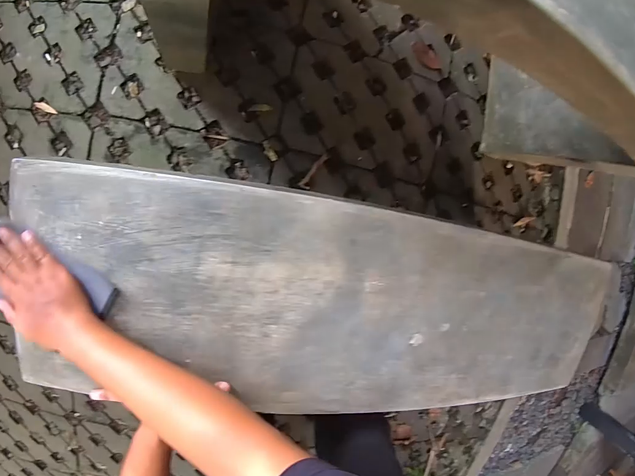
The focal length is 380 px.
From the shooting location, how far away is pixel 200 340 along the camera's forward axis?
0.435 m

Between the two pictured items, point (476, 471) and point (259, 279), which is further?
point (476, 471)

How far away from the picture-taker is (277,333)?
46.5 centimetres

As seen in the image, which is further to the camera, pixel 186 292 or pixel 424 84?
pixel 424 84

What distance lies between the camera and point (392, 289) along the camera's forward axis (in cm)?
49.9

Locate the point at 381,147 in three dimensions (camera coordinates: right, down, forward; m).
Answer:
(0.171, -0.233, 0.955)

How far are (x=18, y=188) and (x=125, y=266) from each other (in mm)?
162

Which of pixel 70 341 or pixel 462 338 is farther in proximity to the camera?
pixel 462 338

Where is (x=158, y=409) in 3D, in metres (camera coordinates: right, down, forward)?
(-0.139, 0.158, 0.295)

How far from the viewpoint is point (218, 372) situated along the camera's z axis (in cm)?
45.5

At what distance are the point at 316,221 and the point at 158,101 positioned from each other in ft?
1.939

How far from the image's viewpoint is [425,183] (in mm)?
1030

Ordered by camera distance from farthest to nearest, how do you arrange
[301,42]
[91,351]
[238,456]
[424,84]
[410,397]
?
1. [424,84]
2. [301,42]
3. [410,397]
4. [91,351]
5. [238,456]

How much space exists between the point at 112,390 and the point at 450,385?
51.8 cm

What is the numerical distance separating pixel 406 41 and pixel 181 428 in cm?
102.6

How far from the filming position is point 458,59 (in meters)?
0.967

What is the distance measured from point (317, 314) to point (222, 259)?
141 millimetres

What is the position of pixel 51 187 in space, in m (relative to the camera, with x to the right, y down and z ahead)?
(-0.292, -0.059, 0.340)

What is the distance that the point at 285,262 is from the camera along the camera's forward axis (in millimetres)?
448

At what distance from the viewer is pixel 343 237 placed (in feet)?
1.493

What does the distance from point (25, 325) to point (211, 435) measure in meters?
0.263

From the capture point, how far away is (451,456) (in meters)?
1.373

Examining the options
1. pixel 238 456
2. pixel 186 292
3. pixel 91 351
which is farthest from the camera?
pixel 186 292
